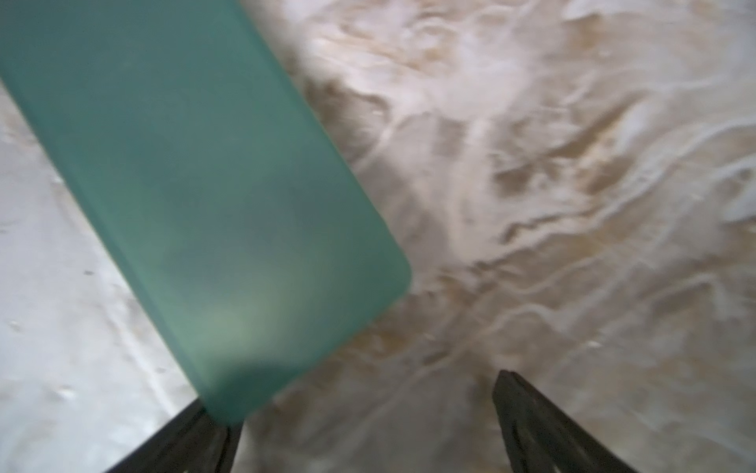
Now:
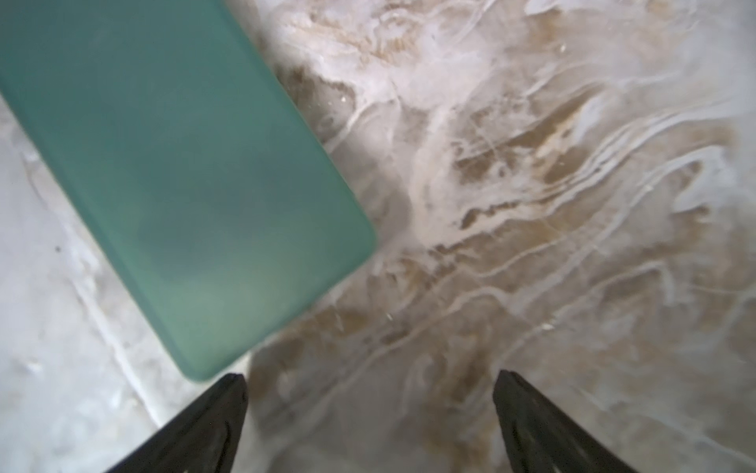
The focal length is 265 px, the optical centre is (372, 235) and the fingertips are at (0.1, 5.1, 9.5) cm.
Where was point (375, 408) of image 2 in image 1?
[417, 431]
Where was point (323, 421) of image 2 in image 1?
[363, 445]
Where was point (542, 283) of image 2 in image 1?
[587, 299]
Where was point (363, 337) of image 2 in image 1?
[402, 358]
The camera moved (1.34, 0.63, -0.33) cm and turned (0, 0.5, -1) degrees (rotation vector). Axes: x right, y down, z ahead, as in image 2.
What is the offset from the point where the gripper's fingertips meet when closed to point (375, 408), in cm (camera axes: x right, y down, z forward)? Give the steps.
In image 1: (417, 431)
Lens distortion: small
Corrected for the turn = (417, 431) rotated by (0, -0.5, 1) degrees = (411, 431)
Shift in x = 411 − 375 = 36 px
Pixels from centre = 411 − 372 = 39 px
Depth = (focal length × move right − pixels from centre × move ahead) ÷ shift = (265 × 1.34 − 39 × (-0.33)) ÷ 36 = (355.1 − (-12.87)) ÷ 36 = 367.97 ÷ 36 = 10.2 cm
Right of the camera ≈ 0.1 cm
Down from the camera ≈ 6.2 cm
From the fingertips = (right, down, depth) − fingertips = (0.1, 6.2, 10.2) − (0.1, 5.1, 9.5) = (0.0, 1.1, 0.7) cm
Would the fingertips close on that exact spot? maybe
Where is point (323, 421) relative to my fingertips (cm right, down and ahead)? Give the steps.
In image 1: (363, 445)
Lens distortion: small
Corrected for the turn = (363, 445) rotated by (0, -0.5, 1) degrees = (357, 445)
Shift in x = 357 − 323 = 34 px
Pixels from centre = 357 − 372 = -15 px
Depth = (focal length × move right − pixels from centre × move ahead) ÷ shift = (265 × 1.34 − (-15) × (-0.33)) ÷ 34 = (355.1 − 4.95) ÷ 34 = 350.15 ÷ 34 = 10.3 cm
Right of the camera ≈ -1.9 cm
Down from the camera ≈ 6.7 cm
From the fingertips = (right, down, depth) − fingertips = (-1.9, 6.7, 10.3) − (0.1, 5.1, 9.5) = (-2.0, 1.6, 0.8) cm
Would the fingertips close on that exact spot? no
